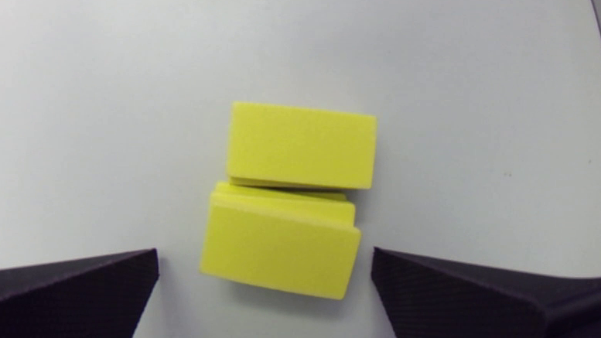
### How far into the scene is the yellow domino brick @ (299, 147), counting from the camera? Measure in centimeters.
9.8 centimeters

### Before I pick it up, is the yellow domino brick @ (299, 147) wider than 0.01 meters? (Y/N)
Y

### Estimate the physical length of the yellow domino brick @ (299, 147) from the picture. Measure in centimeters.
4.1 centimeters

